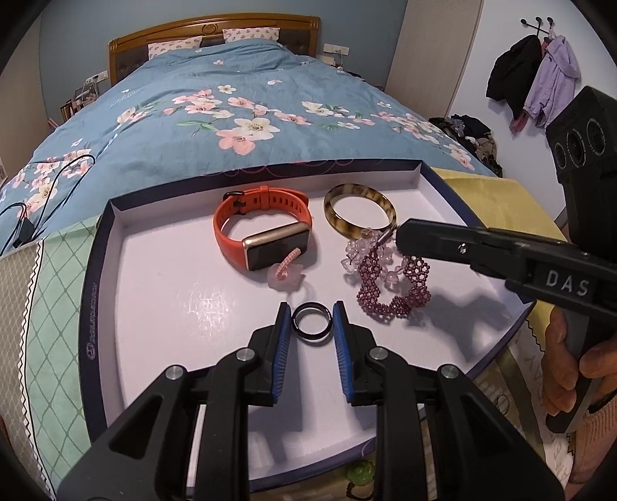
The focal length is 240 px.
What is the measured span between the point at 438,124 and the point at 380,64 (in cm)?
114.1

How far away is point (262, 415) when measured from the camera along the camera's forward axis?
0.309 feet

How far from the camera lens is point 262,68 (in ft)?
3.454

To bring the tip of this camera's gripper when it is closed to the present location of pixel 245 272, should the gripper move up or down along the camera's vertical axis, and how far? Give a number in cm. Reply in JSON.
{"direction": "up", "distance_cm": 2.0}

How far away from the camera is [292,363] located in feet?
0.375

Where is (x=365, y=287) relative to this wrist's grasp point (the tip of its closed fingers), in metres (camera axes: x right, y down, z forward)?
(0.034, -0.011, 0.015)

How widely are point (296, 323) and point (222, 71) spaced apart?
1193mm

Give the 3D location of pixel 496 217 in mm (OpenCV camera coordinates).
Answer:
(244, -41, 239)

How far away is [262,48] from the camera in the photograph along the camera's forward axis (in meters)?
1.161

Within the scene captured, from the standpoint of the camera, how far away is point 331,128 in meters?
0.495

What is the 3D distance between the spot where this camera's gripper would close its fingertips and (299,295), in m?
0.014

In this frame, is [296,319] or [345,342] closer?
[345,342]

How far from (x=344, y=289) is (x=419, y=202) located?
0.137 meters

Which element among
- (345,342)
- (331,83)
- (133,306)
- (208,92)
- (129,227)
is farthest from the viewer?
(331,83)

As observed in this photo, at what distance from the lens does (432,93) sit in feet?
4.950

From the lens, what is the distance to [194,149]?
32.1 cm

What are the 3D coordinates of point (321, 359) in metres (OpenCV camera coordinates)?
(0.006, 0.059, 0.118)

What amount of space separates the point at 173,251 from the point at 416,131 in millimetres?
749

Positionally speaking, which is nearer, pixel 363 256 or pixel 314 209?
pixel 363 256

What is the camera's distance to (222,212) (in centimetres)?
15.4

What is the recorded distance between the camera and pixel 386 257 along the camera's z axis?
0.152m

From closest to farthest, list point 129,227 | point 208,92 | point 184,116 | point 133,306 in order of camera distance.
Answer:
point 133,306 < point 129,227 < point 184,116 < point 208,92

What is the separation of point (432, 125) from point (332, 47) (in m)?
1.627

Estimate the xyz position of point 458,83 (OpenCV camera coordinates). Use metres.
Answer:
(1.151, -1.288, 1.233)

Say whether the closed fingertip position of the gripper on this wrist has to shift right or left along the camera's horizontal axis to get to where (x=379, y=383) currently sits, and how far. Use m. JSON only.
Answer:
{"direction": "right", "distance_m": 0.023}

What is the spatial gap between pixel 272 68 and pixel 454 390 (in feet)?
5.068

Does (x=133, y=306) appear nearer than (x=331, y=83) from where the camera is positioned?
Yes
